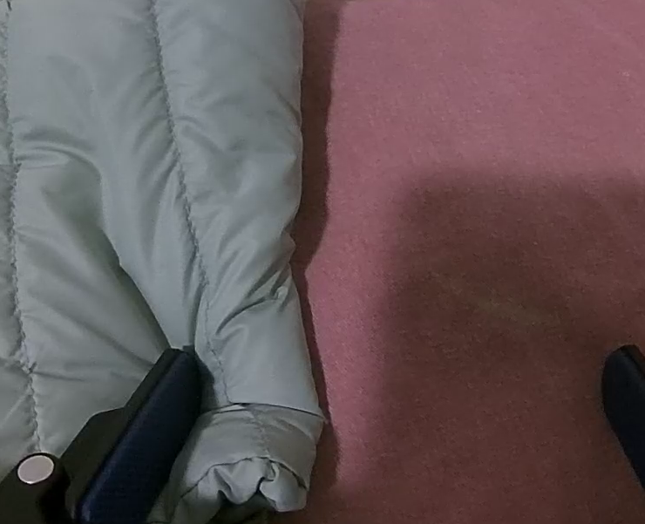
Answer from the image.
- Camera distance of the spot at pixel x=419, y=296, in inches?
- approximately 4.8 in
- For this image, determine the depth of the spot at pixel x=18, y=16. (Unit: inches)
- approximately 5.5 in
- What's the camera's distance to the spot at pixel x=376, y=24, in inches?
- approximately 7.0 in
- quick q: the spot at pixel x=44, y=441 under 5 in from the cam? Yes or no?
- yes
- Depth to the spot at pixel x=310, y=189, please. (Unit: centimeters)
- approximately 14.2 cm
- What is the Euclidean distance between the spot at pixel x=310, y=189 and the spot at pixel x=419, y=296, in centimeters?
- approximately 4.2 cm
